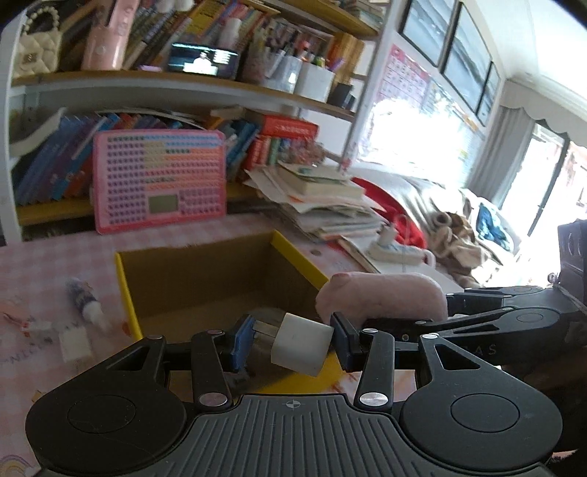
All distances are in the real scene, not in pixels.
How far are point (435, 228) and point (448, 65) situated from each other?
1.174 metres

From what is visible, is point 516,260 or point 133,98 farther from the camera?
point 516,260

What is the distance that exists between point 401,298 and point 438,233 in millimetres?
1626

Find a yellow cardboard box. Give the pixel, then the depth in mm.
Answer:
(127,290), 233 mm

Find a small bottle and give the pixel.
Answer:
(86, 305)

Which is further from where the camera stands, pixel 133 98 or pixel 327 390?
pixel 133 98

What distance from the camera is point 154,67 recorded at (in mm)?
404

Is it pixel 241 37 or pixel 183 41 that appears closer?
pixel 183 41

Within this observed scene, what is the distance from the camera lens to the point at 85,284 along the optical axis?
0.350 meters

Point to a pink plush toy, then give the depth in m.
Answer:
(382,297), 0.188 m

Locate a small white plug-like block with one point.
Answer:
(301, 343)

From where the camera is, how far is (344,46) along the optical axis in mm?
650

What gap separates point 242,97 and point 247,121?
5.06 inches

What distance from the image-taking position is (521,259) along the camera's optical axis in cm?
262.6

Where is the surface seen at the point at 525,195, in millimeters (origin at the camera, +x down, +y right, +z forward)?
(-767, 3046, 2593)

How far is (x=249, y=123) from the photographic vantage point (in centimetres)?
69.8

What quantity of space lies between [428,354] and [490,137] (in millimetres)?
3829

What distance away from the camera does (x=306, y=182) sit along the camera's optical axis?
65.4 centimetres

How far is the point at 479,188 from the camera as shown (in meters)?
2.948

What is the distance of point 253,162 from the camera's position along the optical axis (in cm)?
74.6

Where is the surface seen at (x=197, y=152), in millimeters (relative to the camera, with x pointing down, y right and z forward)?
(-234, -224, 577)
